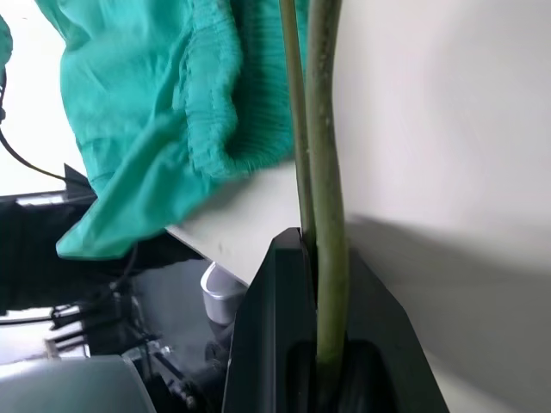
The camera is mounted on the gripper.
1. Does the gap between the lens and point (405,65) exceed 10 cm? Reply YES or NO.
NO
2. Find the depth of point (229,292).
~41.0 cm
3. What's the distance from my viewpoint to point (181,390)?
~25.7 cm
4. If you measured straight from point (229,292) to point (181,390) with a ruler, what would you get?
~15.8 cm
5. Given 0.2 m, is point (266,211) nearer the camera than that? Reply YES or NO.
YES
